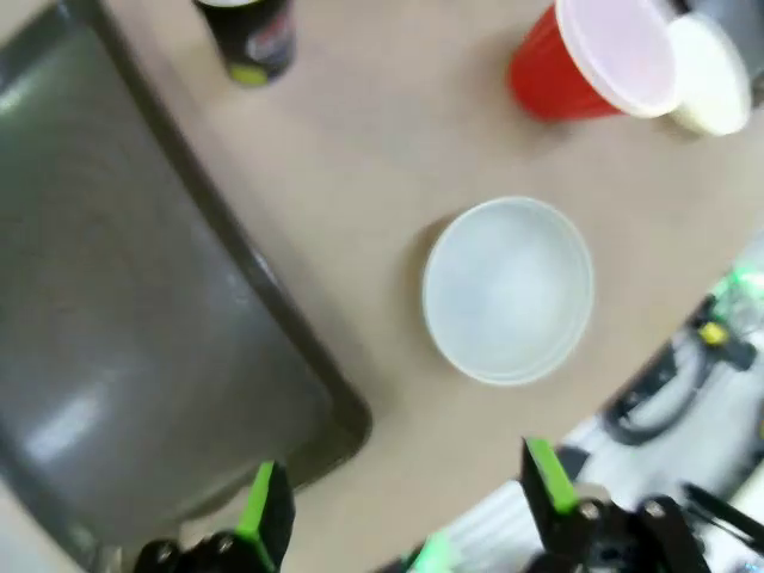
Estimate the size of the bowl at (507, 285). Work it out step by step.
Physical size ~ 12.8 cm
Edges: (508, 197), (508, 384)
Size in pixels = 384 - 197 = 187 px
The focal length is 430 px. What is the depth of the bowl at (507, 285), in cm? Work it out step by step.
Distance from the camera = focal length * physical size / size in pixels = 430 * 12.8 / 187 = 29.4 cm
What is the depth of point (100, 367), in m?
0.252
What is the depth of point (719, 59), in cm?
26.7
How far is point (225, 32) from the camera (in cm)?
17.1
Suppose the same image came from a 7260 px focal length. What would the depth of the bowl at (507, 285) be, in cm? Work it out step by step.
Distance from the camera = focal length * physical size / size in pixels = 7260 * 12.8 / 187 = 496.9 cm
